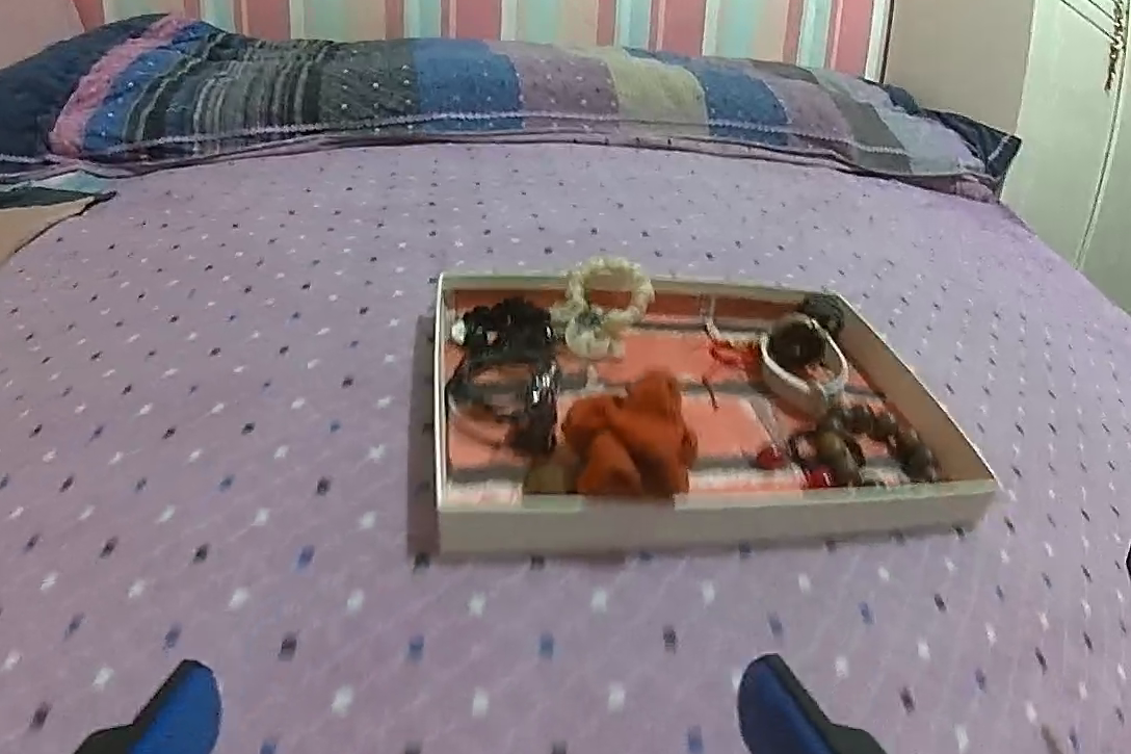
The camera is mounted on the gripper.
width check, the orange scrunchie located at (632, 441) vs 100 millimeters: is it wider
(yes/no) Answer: no
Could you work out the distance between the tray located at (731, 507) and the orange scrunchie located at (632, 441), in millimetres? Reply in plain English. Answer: ~60 millimeters
